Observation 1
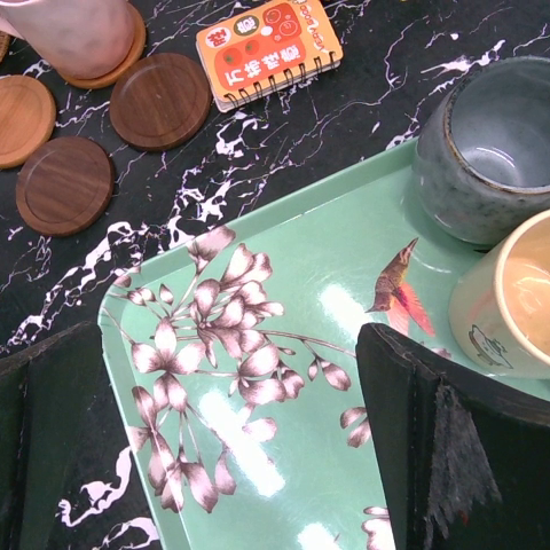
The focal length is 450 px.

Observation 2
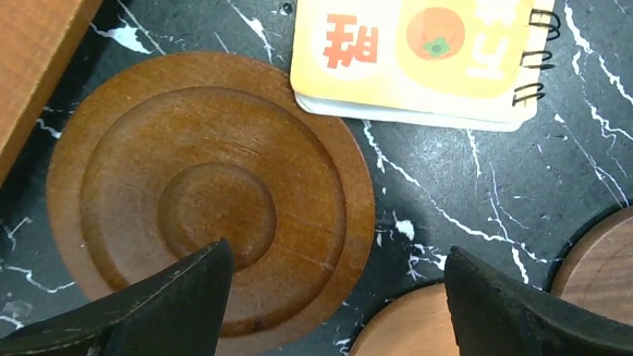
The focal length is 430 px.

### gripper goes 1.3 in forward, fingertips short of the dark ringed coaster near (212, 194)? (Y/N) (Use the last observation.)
N

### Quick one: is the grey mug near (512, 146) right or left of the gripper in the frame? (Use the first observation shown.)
right

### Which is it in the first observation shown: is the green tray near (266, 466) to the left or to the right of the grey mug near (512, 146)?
left

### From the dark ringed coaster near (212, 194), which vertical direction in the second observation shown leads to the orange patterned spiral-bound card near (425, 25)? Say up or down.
up

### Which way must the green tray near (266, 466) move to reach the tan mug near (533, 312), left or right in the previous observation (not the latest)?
right

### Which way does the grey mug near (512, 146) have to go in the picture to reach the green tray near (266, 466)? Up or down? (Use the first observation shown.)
down

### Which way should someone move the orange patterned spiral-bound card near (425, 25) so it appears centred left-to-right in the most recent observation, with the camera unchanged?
left

